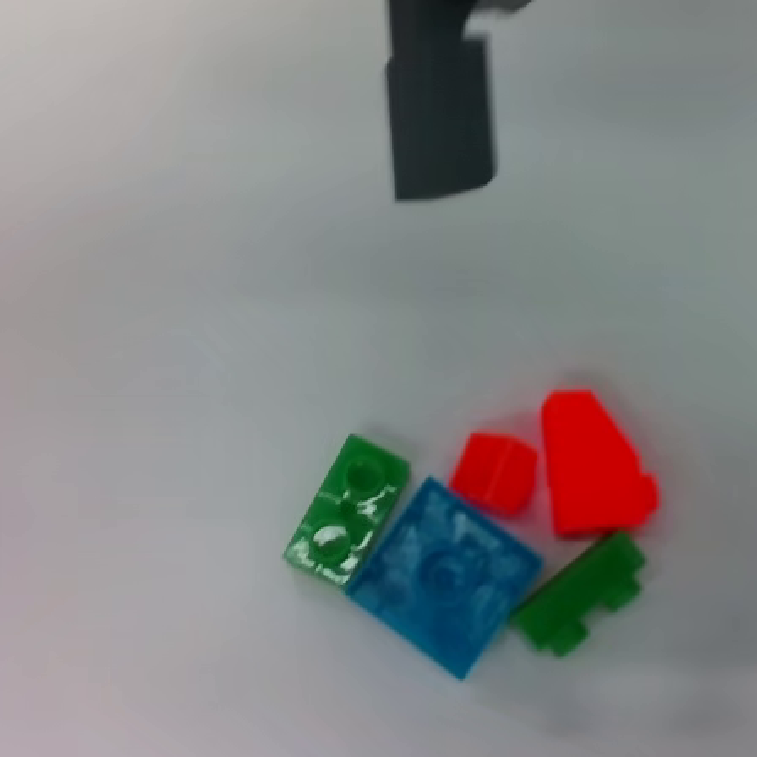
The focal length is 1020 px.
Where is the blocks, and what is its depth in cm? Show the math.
Position in the image: (452, 577)
Endpoints: (387, 534), (505, 621)
Size in the image = sqrt((505 - 387)^2 + (621 - 534)^2) = 147 px
Real size: about 3.3 cm
Distance = focal length * real size / size in the image = 1020 * 3.3 / 147 = 22.9 cm
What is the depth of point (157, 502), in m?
0.234
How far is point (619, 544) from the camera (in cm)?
22.9
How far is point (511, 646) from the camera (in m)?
0.233
